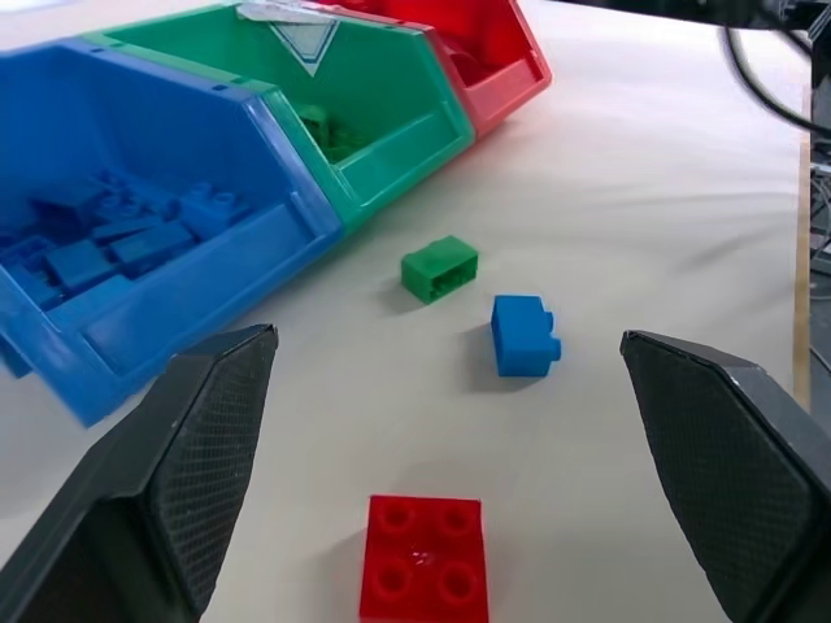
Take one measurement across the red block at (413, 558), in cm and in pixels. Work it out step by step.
Real span ≈ 3.0 cm
Endpoints: (364, 558), (484, 558)
Apparent span = 484 - 364 = 120 px
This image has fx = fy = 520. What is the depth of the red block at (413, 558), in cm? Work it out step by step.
Distance from the camera = focal length · real span / apparent span = 520 · 3.0 / 120 = 13.0 cm
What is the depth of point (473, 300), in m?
0.24
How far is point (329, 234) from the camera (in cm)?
21.4
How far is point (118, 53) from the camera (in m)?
0.24
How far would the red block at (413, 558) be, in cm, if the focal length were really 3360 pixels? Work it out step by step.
Distance from the camera = focal length · real span / apparent span = 3360 · 3.0 / 120 = 84.0 cm
